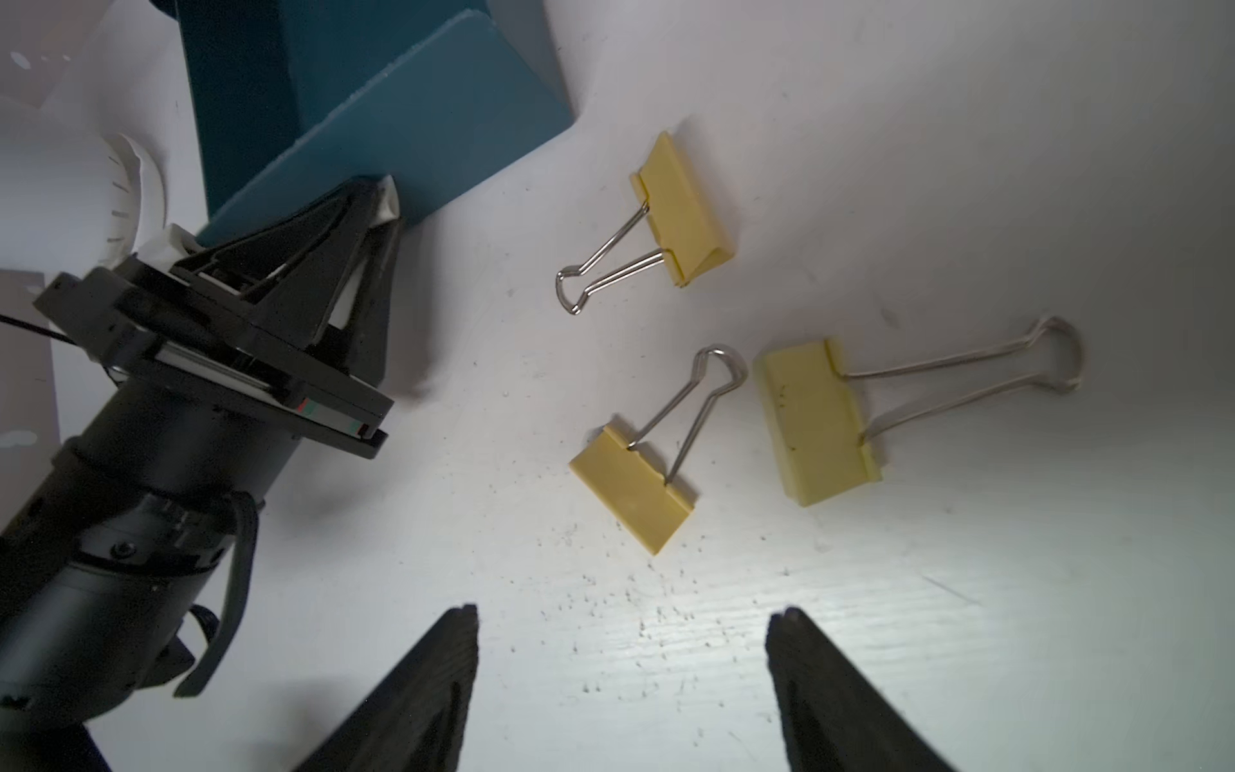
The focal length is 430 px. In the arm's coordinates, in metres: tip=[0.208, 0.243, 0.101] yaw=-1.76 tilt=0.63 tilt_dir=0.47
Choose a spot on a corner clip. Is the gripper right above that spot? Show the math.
Corner clip: pixel (686, 206)
Spot straight below the gripper: (713, 518)
Offset right in the image ~ -0.007 m
Offset up in the image ~ 0.117 m
Image right, in the arm's axes = (cos(yaw), sin(yaw)) = (cos(-1.76), sin(-1.76)) = (-0.188, -0.982)
Image up, in the arm's axes = (-sin(yaw), cos(yaw)) = (0.982, -0.188)
Move = offset right * image right + offset up * image up = -0.007 * (-0.188, -0.982) + 0.117 * (0.982, -0.188) = (0.116, -0.015) m
Target = tip + move = (0.208, 0.243) + (0.116, -0.015) = (0.324, 0.228) m
Distance to move = sqrt(0.116**2 + (-0.015)**2) = 0.117 m
Lined up (within 0.02 m)? 0.117 >= 0.02, so no
